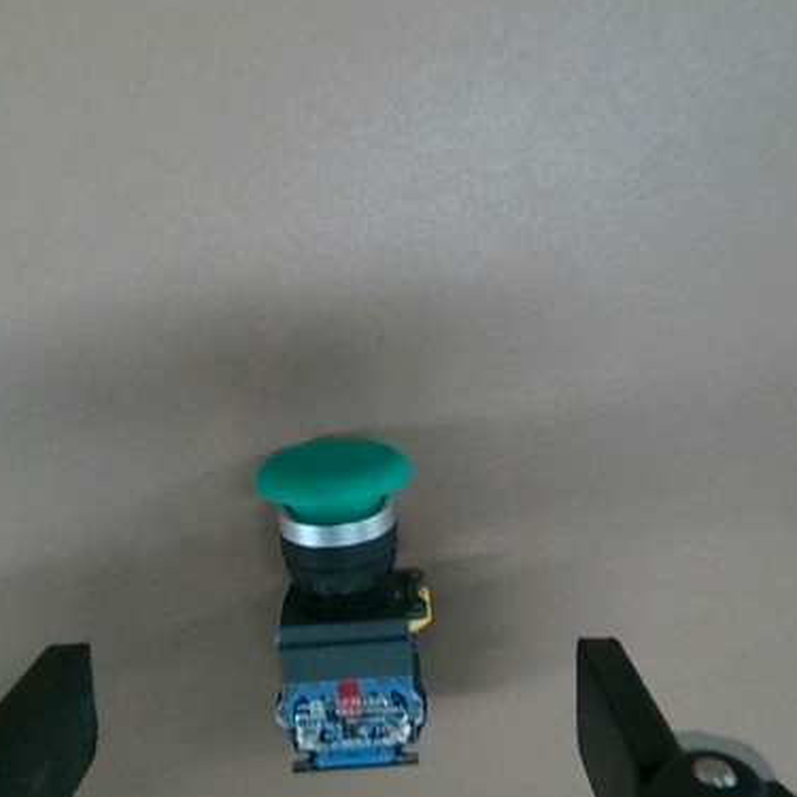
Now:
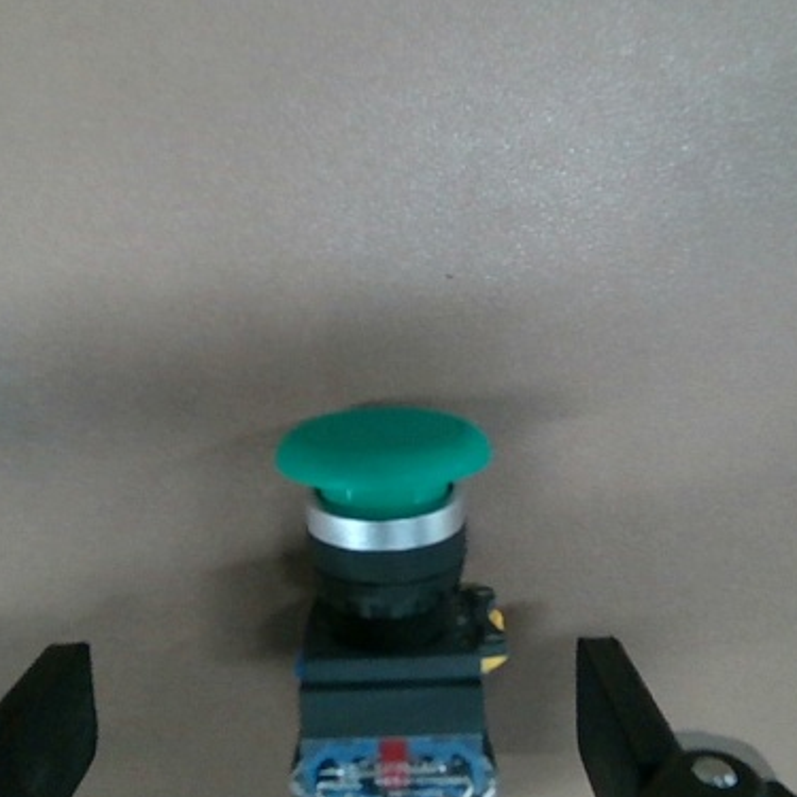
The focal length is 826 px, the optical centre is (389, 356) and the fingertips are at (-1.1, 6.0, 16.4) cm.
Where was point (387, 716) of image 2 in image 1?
[343, 666]
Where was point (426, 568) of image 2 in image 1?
[366, 557]
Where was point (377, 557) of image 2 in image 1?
[329, 552]
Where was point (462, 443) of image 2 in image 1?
[389, 466]
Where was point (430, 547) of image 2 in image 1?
[369, 542]
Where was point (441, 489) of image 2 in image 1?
[375, 500]
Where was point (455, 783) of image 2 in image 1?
[394, 711]
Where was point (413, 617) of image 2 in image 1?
[358, 593]
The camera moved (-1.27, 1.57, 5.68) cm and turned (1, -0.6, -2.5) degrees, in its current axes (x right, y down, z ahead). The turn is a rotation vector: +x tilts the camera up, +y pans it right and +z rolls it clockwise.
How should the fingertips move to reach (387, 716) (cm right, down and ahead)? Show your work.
In image 1: (343, 666)
Lens distortion: small
With the camera's turn undone = (343, 666) rotated by (-1, 0.6, 2.5) degrees = (338, 680)
Shift in x = 338 - 387 = -49 px
Pixels from centre = 338 - 389 = -51 px
Depth = (focal length * move right - pixels from centre * move ahead) / shift = (826 * (-1.27) - (-51) * 5.68) / (-49) = (-1049.02 - (-289.68)) / (-49) = -759.34 / (-49) = 15.5 cm
Right of the camera = (x - centre x) * depth / focal length = (387 - 389) * 15.5 / 826 = 0.0 cm
Down from the camera = (y - centre y) * depth / focal length = (716 - 356) * 15.5 / 826 = 6.8 cm
Offset = (right, down, depth) - fingertips = (0.0, 6.8, 15.5) - (-1.1, 6.0, 16.4) = (1.1, 0.8, -0.9) cm
Between the fingers? yes
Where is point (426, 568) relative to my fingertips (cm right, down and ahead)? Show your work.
In image 1: (366, 557)
Lens distortion: small
With the camera's turn undone = (366, 557) rotated by (-1, 0.6, 2.5) degrees = (365, 571)
Shift in x = 365 - 426 = -61 px
Pixels from centre = 365 - 389 = -24 px
Depth = (focal length * move right - pixels from centre * move ahead) / shift = (826 * (-1.27) - (-24) * 5.68) / (-61) = (-1049.02 - (-136.32)) / (-61) = -912.7 / (-61) = 15.0 cm
Right of the camera = (x - centre x) * depth / focal length = (426 - 389) * 15.0 / 826 = 0.7 cm
Down from the camera = (y - centre y) * depth / focal length = (568 - 356) * 15.0 / 826 = 3.8 cm
Offset = (right, down, depth) - fingertips = (0.7, 3.8, 15.0) - (-1.1, 6.0, 16.4) = (1.8, -2.2, -1.4) cm
Between the fingers? no
